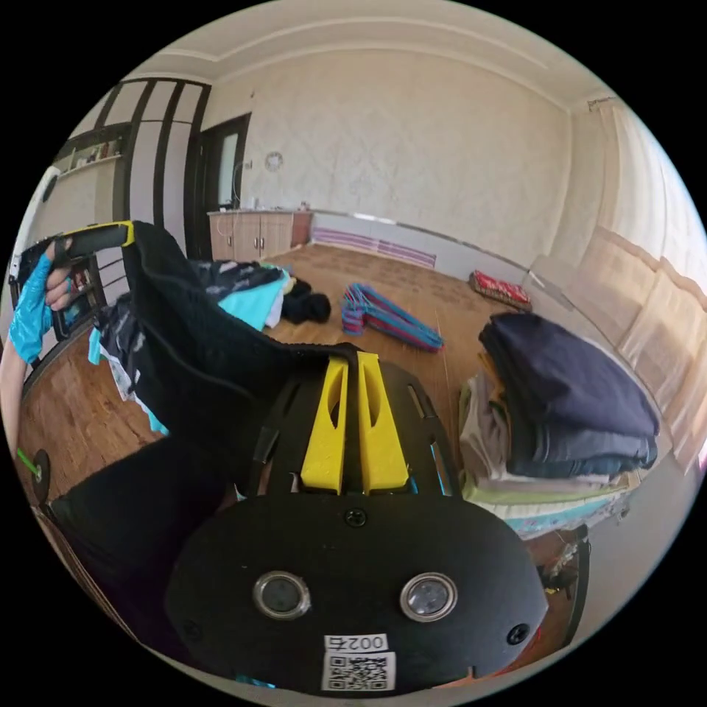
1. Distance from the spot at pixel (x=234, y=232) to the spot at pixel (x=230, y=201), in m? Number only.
0.89
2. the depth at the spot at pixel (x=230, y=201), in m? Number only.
2.18
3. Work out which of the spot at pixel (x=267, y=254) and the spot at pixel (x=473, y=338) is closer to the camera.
spot at pixel (x=473, y=338)
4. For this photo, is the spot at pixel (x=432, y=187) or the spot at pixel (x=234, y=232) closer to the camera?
spot at pixel (x=432, y=187)
